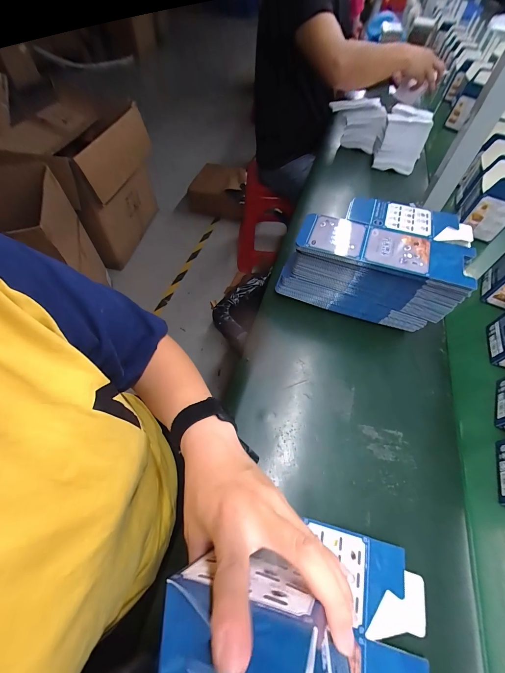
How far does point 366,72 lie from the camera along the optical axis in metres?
0.676

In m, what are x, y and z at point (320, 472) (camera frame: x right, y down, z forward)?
(0.086, 0.174, 0.349)

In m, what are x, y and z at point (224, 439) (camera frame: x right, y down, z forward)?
(-0.025, 0.092, 0.244)

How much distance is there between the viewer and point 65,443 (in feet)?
0.633

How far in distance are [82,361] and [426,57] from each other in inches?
39.64

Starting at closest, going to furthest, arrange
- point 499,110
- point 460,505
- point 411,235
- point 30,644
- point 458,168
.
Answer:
point 30,644 → point 460,505 → point 411,235 → point 499,110 → point 458,168

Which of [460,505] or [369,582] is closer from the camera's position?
[369,582]

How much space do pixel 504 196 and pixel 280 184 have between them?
0.747m

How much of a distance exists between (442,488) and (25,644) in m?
0.411

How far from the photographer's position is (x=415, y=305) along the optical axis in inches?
16.15

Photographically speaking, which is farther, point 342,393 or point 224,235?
point 224,235

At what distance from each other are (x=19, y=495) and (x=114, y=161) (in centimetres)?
133.1

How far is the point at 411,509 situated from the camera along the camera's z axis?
1.067ft

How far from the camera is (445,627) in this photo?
27.0 cm

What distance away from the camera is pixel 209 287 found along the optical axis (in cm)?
142.2

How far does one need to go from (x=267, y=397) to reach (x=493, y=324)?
1.291 feet

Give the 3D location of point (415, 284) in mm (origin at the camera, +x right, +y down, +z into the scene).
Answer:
(225, -71, 379)

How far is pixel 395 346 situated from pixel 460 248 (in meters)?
0.162

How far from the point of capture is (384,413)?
388mm

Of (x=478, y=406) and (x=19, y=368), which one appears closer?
(x=19, y=368)

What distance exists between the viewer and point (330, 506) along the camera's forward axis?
12.79 inches

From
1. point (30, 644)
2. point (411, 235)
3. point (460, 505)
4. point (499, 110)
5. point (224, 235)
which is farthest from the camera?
point (224, 235)

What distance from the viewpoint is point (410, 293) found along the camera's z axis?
0.396 m
